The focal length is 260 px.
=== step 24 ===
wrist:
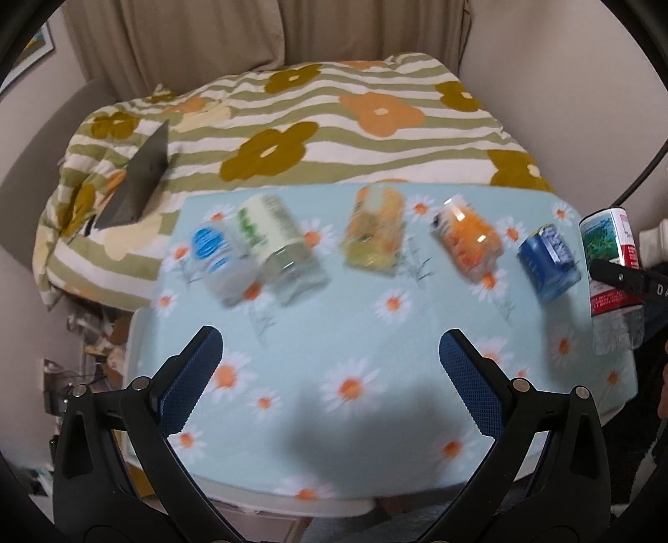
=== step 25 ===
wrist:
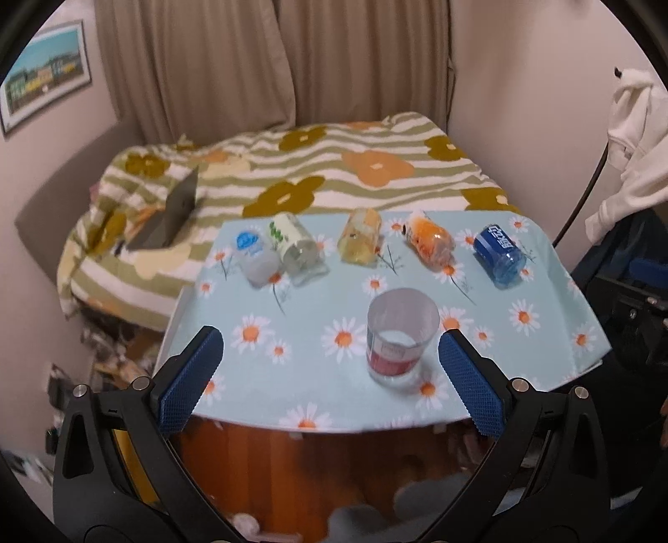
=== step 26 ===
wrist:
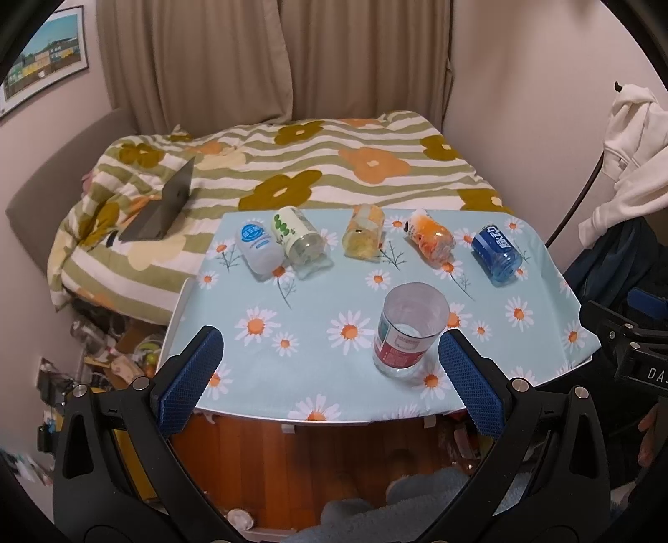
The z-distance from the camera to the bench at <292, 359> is 31 cm.
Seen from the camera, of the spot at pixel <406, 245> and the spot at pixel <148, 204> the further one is the spot at pixel <148, 204>.
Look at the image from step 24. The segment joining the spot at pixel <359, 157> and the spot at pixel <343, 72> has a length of 58 cm.
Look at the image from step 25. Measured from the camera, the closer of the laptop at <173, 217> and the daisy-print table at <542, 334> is the daisy-print table.
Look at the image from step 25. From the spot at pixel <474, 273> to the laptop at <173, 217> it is 88 cm.
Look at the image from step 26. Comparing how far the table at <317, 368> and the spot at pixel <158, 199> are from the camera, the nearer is the table at <317, 368>.
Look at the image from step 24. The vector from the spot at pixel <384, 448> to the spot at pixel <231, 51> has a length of 155 cm.
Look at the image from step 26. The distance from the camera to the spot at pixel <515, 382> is 7 cm.
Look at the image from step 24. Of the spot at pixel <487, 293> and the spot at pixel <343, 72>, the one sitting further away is the spot at pixel <343, 72>.
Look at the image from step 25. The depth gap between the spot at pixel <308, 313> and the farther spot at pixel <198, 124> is 102 cm.
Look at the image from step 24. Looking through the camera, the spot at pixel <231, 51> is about 93 cm away.
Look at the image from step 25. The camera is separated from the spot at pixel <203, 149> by 134 cm.
